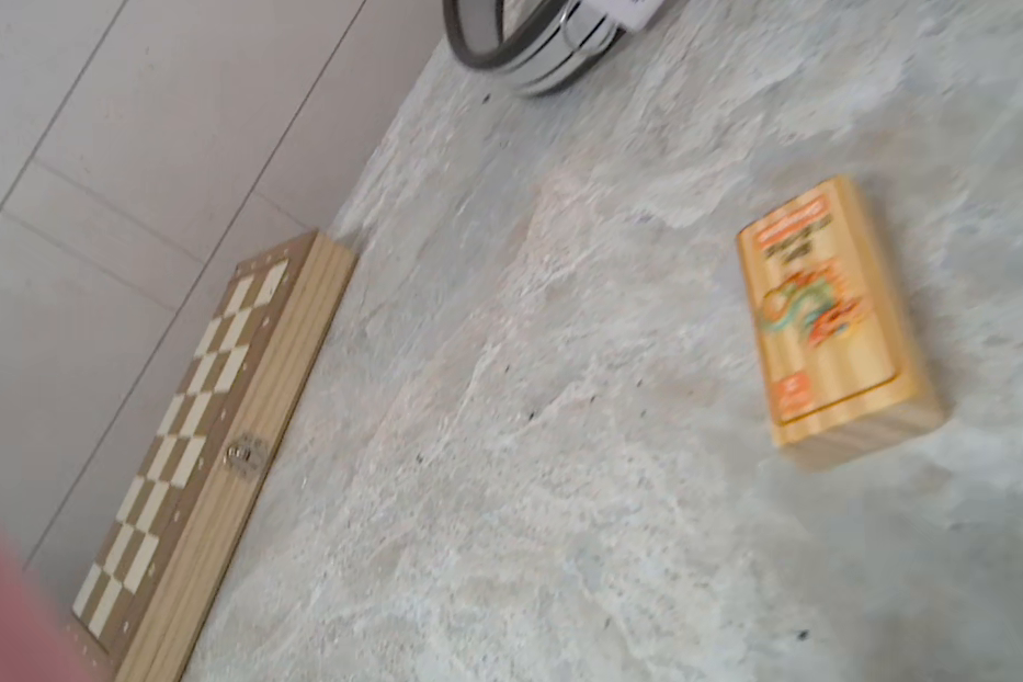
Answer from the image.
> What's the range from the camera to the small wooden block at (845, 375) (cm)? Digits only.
14.8
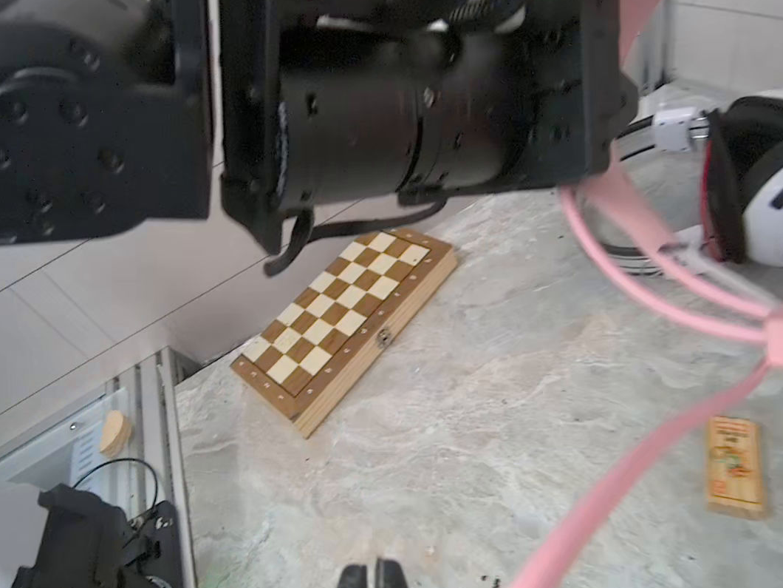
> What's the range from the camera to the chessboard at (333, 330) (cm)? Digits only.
50.9
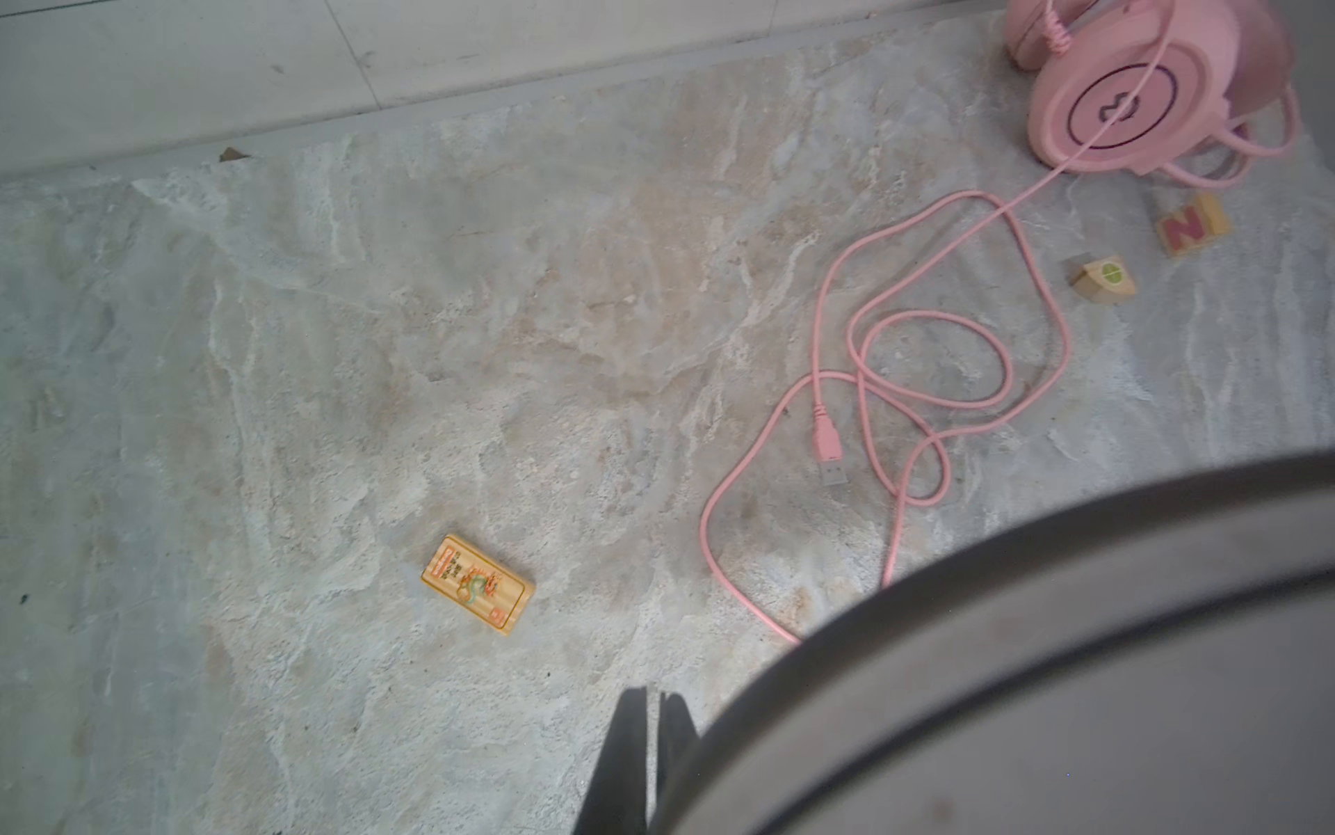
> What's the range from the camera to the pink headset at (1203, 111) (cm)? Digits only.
30.3
